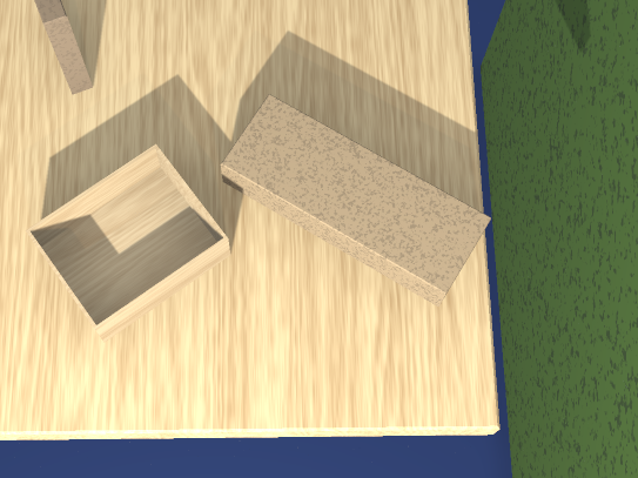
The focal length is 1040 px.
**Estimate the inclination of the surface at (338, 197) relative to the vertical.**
About 90°

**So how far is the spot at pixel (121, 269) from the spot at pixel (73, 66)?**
About 154 mm

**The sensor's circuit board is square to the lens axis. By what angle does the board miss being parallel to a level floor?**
About 19°

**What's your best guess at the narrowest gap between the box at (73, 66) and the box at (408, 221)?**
About 127 mm

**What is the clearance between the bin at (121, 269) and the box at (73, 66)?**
About 84 mm

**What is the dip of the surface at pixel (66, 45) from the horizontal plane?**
About 90°

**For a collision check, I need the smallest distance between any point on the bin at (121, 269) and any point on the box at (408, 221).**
About 29 mm

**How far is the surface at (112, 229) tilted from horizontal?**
About 0°

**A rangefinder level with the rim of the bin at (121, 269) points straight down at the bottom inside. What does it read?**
About 34 mm

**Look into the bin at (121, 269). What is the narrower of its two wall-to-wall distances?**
About 85 mm

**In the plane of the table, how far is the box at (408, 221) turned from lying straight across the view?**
About 31°

